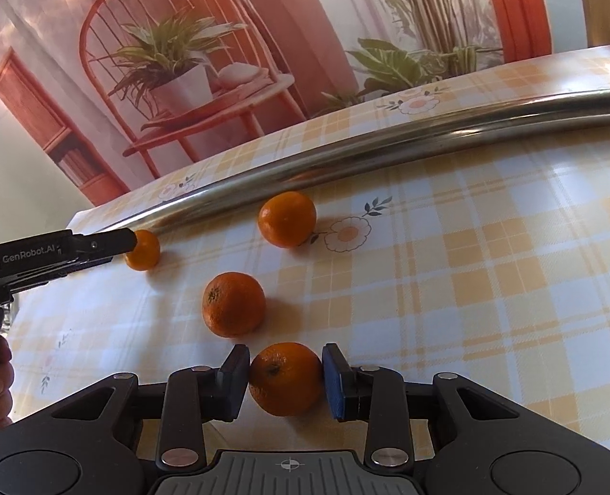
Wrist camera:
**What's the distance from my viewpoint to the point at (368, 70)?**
592 mm

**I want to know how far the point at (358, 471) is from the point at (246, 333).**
157 mm

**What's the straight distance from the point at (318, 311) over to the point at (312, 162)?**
116 mm

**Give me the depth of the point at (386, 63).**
570 mm

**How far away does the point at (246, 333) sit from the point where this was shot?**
202 mm

